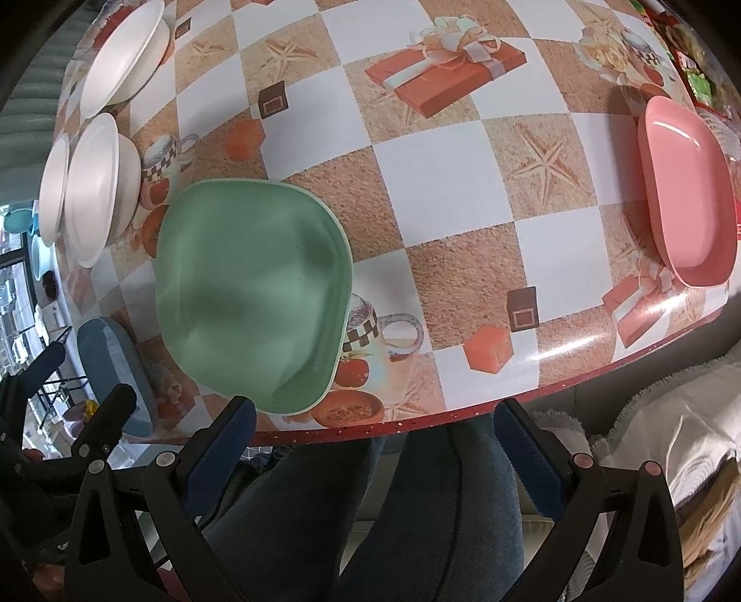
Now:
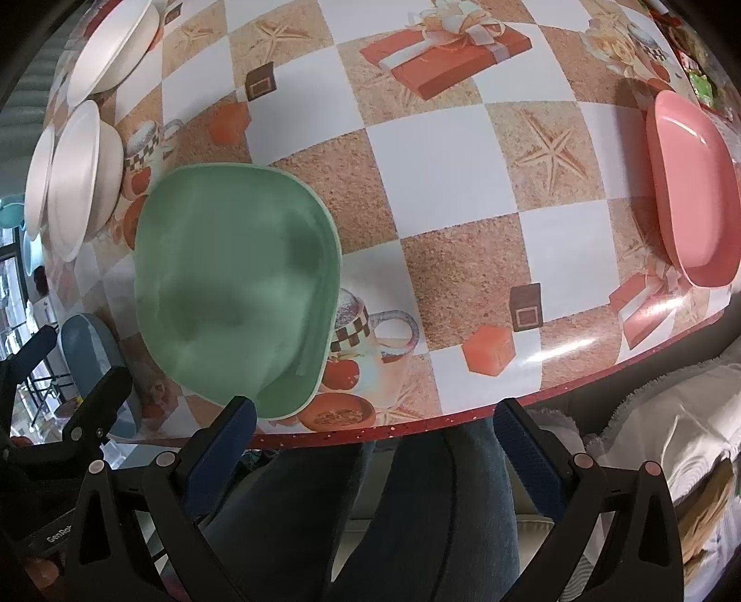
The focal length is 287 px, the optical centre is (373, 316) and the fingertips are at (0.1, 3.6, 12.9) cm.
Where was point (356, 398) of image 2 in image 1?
[366, 394]
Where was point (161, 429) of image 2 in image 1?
[176, 428]
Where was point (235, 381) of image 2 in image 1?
[253, 379]
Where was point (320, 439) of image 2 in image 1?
[332, 434]
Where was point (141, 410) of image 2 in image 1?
[158, 410]
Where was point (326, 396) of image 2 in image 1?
[338, 393]
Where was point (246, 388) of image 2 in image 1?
[264, 385]
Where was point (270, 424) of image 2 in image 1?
[284, 421]
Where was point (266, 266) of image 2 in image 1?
[281, 273]
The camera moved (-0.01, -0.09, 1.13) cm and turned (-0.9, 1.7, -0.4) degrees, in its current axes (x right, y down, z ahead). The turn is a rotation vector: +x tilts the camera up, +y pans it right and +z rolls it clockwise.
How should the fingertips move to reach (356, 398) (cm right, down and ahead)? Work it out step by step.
In image 1: (366, 394)
Lens distortion: small
Without the rotation = (366, 394) rotated by (0.9, -1.7, 0.4) degrees = (357, 389)
Parallax in y = 389 - 398 = -9 px, too small to triangulate
Depth by eye ≈ 13.6 cm
Right of the camera = (x - centre x) × depth / focal length = (356 - 373) × 13.6 / 287 = -0.8 cm
Down from the camera = (y - centre y) × depth / focal length = (398 - 316) × 13.6 / 287 = 3.9 cm
From the fingertips = (right, down, depth) - fingertips = (-0.8, 3.9, 13.6) - (0.1, 3.6, 12.9) = (-0.9, 0.3, 0.7) cm
If I closed now, would that point be between the fingertips? maybe
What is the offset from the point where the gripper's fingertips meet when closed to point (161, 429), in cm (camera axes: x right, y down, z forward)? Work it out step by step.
In image 1: (176, 428)
Lens distortion: too large to triangulate
Depth by eye ≈ 17.4 cm
Right of the camera ≈ -17.4 cm
Down from the camera ≈ 9.3 cm
From the fingertips = (right, down, depth) - fingertips = (-17.4, 9.3, 17.4) - (0.1, 3.6, 12.9) = (-17.5, 5.7, 4.5) cm
If I closed now, would that point be between the fingertips? no
